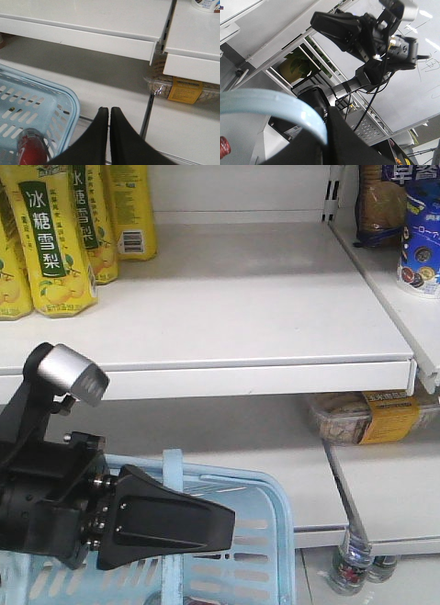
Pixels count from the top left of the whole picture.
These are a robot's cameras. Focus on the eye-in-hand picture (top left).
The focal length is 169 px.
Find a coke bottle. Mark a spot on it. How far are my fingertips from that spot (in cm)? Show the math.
Where the fingertips would meet: at (111, 119), depth ≈ 12.0 cm
Coke bottle: at (31, 148), depth ≈ 34.6 cm
Ahead = object depth - fingertip depth = 34.6 - 12.0 = 22.6 cm
Right of the fingertips ≈ -16.1 cm
Down from the fingertips ≈ 11.6 cm
Straight-line distance = sqrt(ahead^2 + right^2 + down^2) = sqrt(22.6^2 + (-16.1)^2 + 11.6^2) = 30.1 cm
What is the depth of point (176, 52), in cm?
21.9
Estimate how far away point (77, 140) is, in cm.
7.5
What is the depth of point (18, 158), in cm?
34.8
